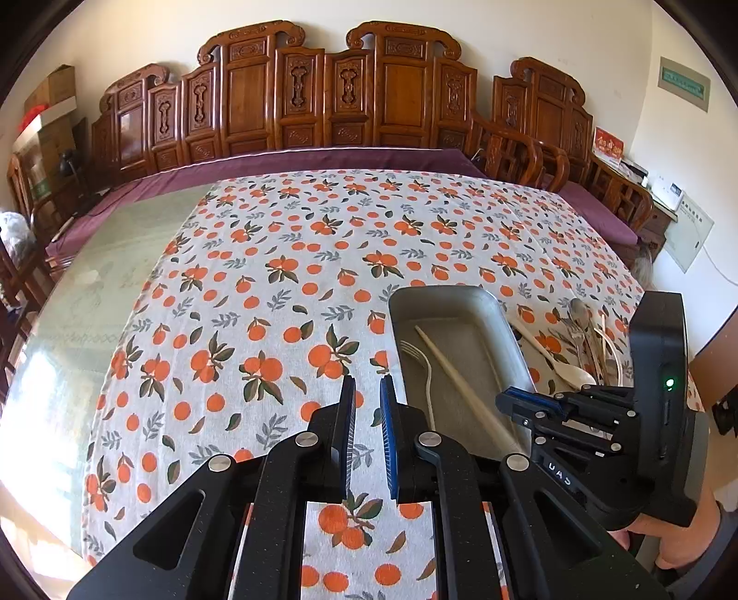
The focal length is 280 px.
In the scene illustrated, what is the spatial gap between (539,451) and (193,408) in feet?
0.987

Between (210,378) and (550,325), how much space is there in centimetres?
43.0

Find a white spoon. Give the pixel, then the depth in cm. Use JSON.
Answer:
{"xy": [561, 365], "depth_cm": 28.9}

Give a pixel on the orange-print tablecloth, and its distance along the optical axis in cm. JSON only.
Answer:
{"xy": [277, 286], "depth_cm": 35.4}

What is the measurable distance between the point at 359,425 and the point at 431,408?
71 millimetres

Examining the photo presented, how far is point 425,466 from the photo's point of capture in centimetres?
6.9

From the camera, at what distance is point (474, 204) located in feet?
1.799

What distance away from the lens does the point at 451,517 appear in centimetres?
4.8

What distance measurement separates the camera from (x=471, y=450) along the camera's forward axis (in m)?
0.229

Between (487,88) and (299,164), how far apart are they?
101.0 centimetres

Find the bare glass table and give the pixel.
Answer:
[92, 296]

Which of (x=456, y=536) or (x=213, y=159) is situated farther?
(x=213, y=159)

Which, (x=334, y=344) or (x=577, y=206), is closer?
(x=334, y=344)

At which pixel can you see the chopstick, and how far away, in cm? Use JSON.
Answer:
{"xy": [457, 374], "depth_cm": 28.2}

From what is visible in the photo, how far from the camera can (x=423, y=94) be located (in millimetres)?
977

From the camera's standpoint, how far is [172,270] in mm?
369

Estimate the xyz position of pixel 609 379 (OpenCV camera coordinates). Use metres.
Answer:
(0.329, 0.089, 0.277)

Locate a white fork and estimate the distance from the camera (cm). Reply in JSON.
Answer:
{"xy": [427, 374], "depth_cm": 28.1}

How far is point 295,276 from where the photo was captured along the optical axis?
367mm

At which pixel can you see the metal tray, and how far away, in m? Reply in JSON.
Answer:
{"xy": [461, 298], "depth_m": 0.305}

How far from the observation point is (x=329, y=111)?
3.287 feet

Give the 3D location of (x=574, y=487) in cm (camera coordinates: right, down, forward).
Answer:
(10.9, 9.2, 9.9)

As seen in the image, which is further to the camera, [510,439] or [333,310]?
[333,310]
